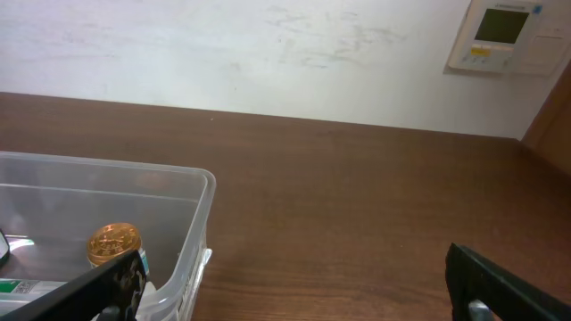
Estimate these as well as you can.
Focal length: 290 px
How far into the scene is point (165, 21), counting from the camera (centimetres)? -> 52.8 cm
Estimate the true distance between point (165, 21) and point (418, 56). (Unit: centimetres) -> 48.4 cm
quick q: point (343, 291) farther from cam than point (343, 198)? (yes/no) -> No
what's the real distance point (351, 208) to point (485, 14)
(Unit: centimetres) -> 43.3 cm
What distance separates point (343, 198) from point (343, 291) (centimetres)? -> 14.8 cm
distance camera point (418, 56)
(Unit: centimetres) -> 55.9 cm
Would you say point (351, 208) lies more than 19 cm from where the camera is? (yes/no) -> Yes
